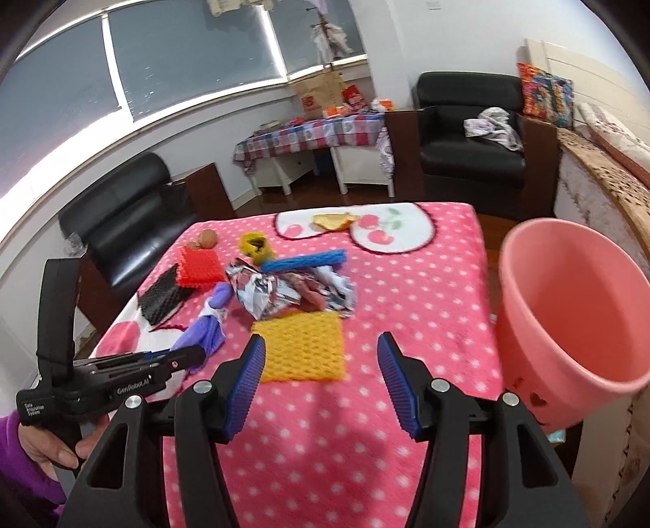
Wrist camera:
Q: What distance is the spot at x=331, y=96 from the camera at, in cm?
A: 149
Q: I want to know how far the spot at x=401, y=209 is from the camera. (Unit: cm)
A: 32
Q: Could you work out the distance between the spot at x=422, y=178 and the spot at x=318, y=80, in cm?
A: 106
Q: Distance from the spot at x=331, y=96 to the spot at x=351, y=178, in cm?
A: 69
